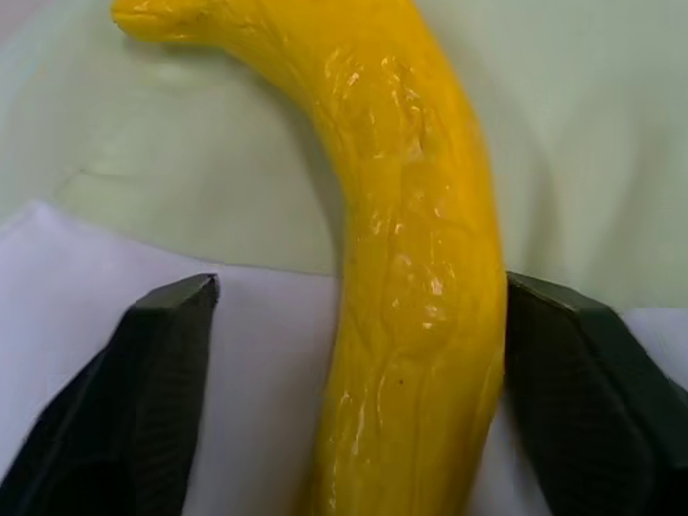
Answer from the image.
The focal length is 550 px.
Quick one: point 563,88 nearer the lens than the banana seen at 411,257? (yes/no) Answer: no
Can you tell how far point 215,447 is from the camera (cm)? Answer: 9 cm or so.
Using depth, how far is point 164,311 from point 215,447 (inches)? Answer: Somewhere around 1 in.
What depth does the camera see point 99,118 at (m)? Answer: 0.13 m.
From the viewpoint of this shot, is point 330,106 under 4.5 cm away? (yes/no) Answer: no
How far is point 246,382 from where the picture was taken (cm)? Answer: Looks like 10 cm.
